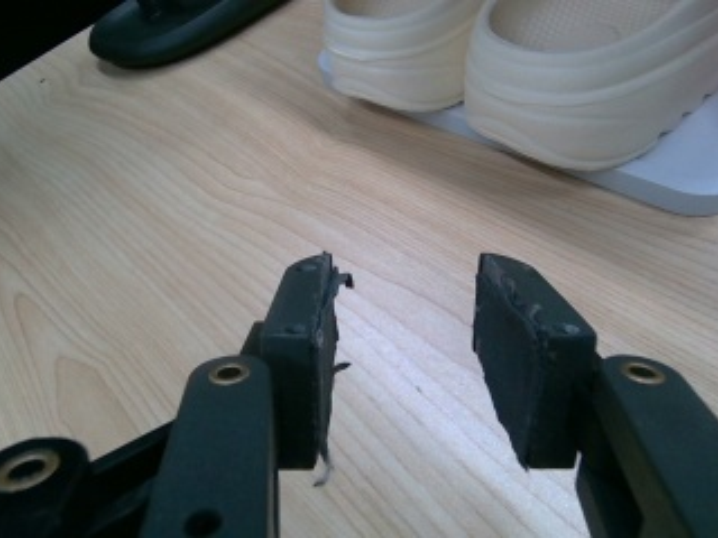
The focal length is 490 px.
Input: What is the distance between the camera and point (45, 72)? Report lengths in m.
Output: 0.413 m
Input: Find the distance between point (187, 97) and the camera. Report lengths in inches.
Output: 13.3 in
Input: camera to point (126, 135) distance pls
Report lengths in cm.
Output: 32.8 cm
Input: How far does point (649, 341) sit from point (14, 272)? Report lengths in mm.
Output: 312 mm
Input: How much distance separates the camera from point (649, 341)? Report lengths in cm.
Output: 17.0 cm
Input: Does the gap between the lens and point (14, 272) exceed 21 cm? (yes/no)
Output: yes
